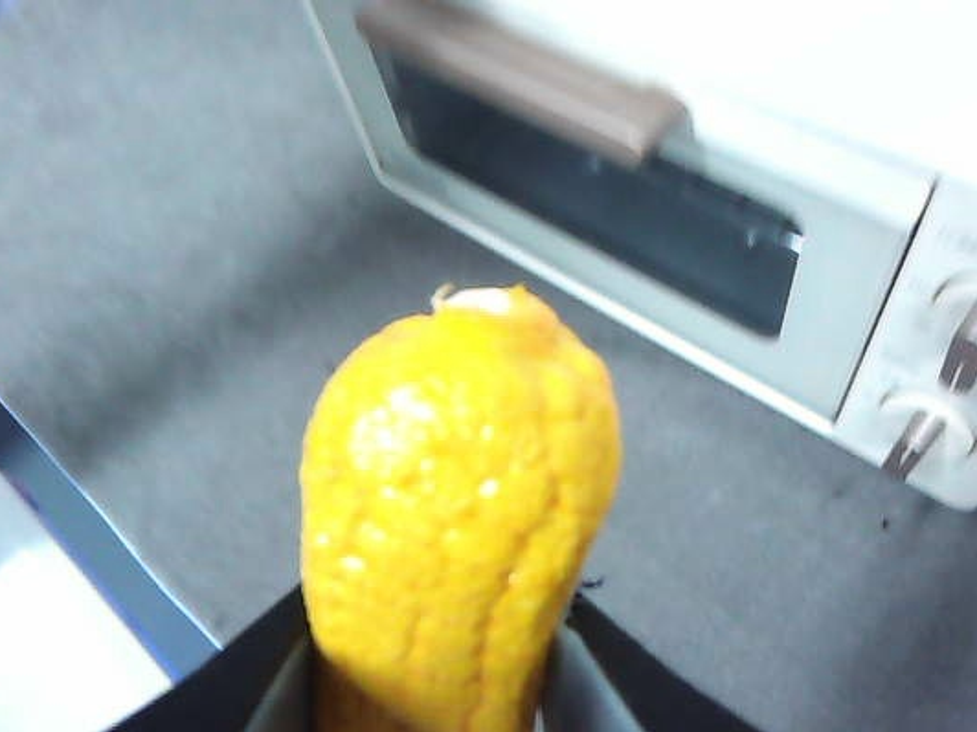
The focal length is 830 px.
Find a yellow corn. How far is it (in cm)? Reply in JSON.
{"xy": [458, 498], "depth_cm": 8.9}
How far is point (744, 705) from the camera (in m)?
0.367
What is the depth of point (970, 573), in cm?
36.8
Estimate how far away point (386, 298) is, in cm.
50.1
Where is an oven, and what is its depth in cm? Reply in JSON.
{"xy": [696, 204], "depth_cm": 31.9}
